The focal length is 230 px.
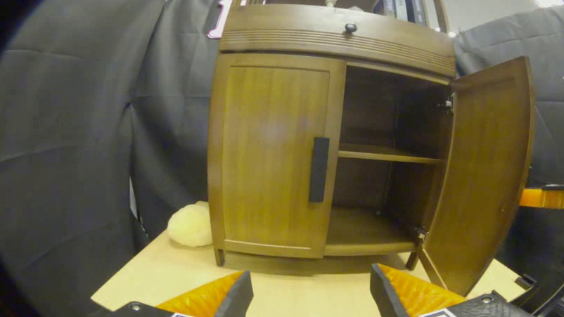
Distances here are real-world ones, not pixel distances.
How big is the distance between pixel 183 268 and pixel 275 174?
0.447 metres

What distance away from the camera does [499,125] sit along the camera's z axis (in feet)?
0.879

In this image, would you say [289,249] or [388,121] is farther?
[388,121]

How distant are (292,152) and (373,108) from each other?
18.81 inches

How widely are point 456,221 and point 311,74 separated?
50.4cm

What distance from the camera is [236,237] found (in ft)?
1.776

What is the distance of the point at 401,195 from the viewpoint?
694 mm

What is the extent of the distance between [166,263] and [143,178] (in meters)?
0.648

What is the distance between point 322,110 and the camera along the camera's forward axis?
463 mm

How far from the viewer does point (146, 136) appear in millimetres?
1000

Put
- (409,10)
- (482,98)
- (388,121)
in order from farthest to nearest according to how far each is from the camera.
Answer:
(388,121) > (409,10) > (482,98)

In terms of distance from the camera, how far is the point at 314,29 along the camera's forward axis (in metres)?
0.425

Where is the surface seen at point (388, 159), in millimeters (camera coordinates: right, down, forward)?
(247, 2, 481)

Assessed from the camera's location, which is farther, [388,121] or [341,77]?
[388,121]

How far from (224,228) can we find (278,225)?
0.456 feet

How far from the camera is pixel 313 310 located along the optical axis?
43.5 cm

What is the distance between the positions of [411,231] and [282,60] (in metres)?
0.659

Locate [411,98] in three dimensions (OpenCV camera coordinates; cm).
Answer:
(43.8, -23.8, 65.6)

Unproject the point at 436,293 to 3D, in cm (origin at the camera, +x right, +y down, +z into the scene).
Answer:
(8.0, 8.4, 7.9)

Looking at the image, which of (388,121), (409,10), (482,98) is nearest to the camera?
(482,98)

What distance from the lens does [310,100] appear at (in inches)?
18.07

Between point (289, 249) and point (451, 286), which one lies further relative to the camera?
point (289, 249)

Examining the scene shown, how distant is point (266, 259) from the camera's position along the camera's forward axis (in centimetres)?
66.8
